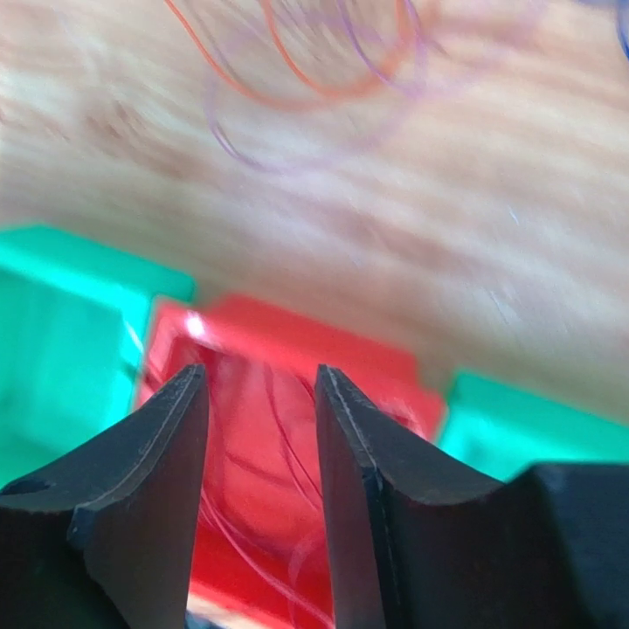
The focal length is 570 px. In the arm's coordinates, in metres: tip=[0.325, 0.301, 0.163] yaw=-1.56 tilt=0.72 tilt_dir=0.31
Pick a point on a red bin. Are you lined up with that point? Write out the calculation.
Red bin: at (286, 349)
Going straight down, the gripper lands at: (333, 290)
Error right in the image ≈ -0.008 m
Error up in the image ≈ -0.011 m
Image right, in the arm's axes = (cos(yaw), sin(yaw)) = (cos(-1.56), sin(-1.56)) = (0.011, -1.000)
Image up, in the arm's axes = (-sin(yaw), cos(yaw)) = (1.000, 0.011)
Move = error right * image right + error up * image up = -0.008 * (0.011, -1.000) + (-0.011) * (1.000, 0.011) = (-0.011, 0.008) m
Target = tip + move = (0.325, 0.301) + (-0.011, 0.008) = (0.314, 0.309) m
Length of the move = sqrt((-0.011)^2 + 0.008^2) = 0.014 m
Lined up (within 0.02 m)? 0.014 < 0.02, so yes
